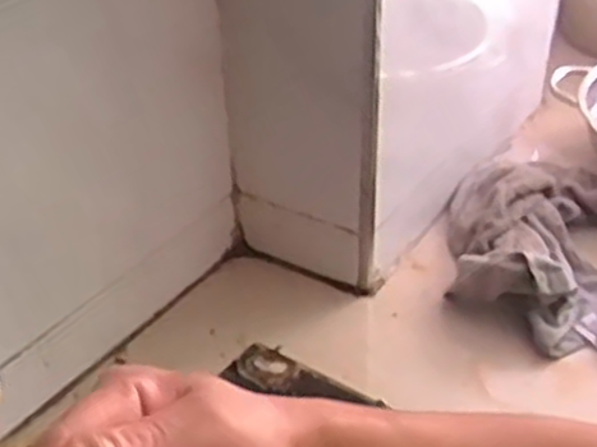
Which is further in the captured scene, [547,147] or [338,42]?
[547,147]

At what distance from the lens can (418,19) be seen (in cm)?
114.3

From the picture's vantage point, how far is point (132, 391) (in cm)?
30.5

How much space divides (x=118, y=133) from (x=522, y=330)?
419 millimetres

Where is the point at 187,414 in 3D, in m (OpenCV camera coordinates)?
(-0.037, 0.064, 0.296)

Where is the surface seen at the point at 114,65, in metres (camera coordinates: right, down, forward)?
(-0.154, -0.132, 0.756)

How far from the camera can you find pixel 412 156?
1.012 meters

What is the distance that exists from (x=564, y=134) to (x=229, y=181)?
569 millimetres

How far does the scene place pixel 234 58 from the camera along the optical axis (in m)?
0.854

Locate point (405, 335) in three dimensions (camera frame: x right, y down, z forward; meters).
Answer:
(0.107, 0.111, 0.882)

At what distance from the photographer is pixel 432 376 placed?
83.4 cm

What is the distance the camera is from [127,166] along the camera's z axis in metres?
0.808

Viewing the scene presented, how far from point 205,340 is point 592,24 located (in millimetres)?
849

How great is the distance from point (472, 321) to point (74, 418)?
2.085 feet

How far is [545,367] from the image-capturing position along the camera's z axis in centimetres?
83.4

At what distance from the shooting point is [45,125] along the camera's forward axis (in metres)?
0.710

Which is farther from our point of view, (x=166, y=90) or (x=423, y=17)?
(x=423, y=17)

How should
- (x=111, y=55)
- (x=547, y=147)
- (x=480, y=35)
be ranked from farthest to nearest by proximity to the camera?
(x=547, y=147)
(x=480, y=35)
(x=111, y=55)

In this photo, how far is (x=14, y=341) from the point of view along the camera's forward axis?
29.40 inches

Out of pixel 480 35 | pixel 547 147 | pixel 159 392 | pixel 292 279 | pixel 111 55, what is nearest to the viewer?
pixel 159 392

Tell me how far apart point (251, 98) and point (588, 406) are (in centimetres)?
42.7

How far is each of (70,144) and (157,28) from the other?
0.424 ft
